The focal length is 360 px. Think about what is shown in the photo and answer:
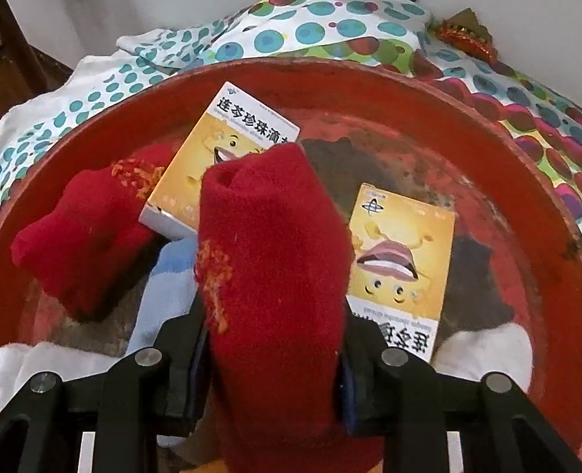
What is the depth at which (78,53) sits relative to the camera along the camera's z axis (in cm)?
93.4

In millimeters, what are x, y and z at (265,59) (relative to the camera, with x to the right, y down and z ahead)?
(-16, -113, 210)

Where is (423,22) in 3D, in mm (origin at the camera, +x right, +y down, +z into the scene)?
(125, -190, 267)

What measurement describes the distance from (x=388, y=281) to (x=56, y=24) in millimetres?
1347

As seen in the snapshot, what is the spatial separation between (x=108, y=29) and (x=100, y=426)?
0.95 metres

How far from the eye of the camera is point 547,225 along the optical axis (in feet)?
0.52

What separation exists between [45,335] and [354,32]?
30.3 centimetres

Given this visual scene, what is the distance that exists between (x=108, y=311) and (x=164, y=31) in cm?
59.5

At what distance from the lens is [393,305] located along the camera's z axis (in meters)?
0.14

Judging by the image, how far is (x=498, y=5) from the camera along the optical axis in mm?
238

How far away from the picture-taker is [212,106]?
0.548 ft

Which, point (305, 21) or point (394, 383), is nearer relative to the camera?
point (394, 383)

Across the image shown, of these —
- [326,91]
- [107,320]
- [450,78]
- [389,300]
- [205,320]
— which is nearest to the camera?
[205,320]

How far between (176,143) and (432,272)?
0.17m

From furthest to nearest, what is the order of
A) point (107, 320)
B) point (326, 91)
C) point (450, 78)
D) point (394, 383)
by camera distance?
point (450, 78) > point (326, 91) > point (107, 320) > point (394, 383)

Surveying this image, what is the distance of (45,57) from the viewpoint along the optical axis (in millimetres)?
1211

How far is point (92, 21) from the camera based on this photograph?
2.345ft

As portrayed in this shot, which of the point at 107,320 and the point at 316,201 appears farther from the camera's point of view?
the point at 107,320

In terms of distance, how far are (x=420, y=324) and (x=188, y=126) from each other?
0.19m

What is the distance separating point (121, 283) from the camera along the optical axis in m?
0.17

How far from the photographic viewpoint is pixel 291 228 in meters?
0.08

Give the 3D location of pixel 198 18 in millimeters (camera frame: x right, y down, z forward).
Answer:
(-151, -360, 501)

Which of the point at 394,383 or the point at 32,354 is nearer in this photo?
the point at 394,383
